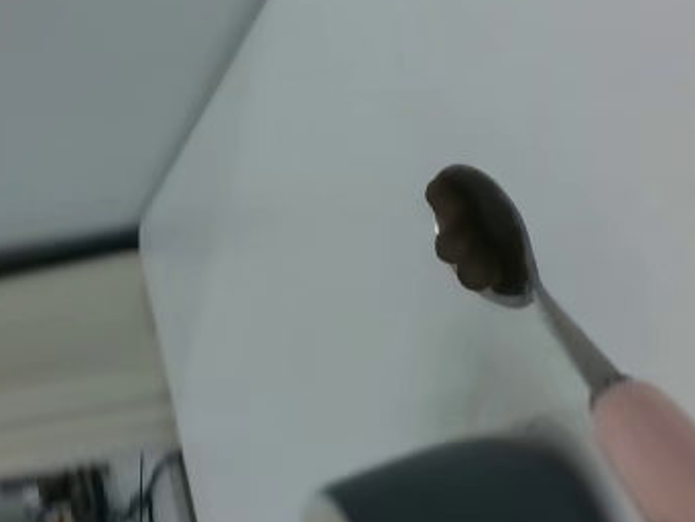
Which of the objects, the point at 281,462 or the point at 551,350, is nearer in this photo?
the point at 551,350

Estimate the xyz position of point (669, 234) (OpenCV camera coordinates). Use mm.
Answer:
(91, -7, 362)

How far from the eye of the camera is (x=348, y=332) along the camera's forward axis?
0.606 metres

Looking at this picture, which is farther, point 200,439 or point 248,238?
point 200,439

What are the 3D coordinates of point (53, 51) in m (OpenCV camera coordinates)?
(-0.156, -0.112, 0.650)

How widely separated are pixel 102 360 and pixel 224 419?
0.179 m

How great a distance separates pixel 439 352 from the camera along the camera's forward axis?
0.513m

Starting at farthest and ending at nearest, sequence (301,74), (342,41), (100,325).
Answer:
(100,325) → (301,74) → (342,41)

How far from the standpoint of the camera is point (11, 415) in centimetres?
95.7

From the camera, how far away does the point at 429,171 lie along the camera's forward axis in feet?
1.629

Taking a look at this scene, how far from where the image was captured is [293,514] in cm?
74.3

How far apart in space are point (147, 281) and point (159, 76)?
1.092 feet

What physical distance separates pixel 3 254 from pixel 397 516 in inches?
26.67

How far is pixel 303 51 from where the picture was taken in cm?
60.2

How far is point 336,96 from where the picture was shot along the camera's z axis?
1.880 ft

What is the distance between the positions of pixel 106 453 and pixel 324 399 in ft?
1.378

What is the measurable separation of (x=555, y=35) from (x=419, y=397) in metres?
0.195

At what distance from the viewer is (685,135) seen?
0.348m

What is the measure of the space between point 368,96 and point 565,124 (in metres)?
0.153

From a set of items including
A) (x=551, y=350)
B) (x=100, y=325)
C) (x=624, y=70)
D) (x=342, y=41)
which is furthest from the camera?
(x=100, y=325)

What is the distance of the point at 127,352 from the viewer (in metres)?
1.007

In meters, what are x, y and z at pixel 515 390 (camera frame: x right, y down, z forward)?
(0.061, 0.048, 0.460)
